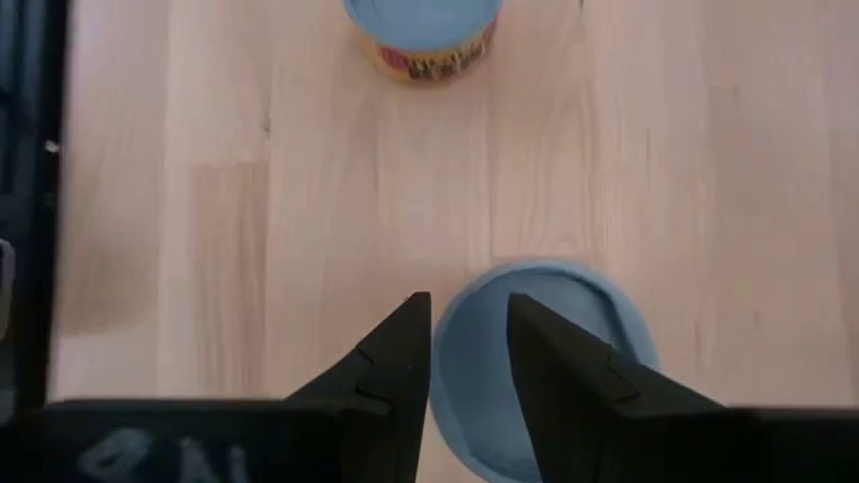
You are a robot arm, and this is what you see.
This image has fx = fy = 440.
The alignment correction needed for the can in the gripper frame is one centimetre to the left and seven centimetres up.
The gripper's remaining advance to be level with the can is eight centimetres.
